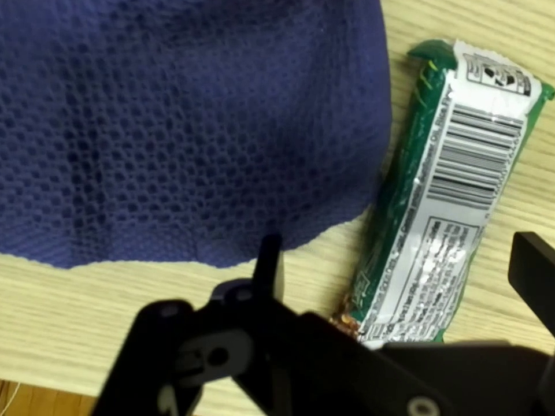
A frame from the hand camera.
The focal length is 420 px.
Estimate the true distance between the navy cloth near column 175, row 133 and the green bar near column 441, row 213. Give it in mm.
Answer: 97 mm.
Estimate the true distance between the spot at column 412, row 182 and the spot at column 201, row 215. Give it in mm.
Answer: 78 mm.
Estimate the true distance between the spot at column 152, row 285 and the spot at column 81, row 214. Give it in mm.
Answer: 41 mm.
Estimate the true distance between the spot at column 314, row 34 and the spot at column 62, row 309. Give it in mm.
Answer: 151 mm.
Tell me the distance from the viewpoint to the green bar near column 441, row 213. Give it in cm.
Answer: 14.0 cm.
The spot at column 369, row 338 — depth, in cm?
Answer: 17.2 cm.
